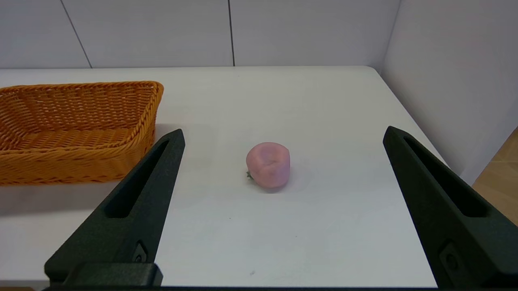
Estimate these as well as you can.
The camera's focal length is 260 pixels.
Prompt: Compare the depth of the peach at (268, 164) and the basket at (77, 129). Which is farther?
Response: The basket.

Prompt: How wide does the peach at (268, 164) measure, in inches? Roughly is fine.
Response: 2 inches.

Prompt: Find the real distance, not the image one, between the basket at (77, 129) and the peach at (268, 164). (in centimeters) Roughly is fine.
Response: 38 centimeters.

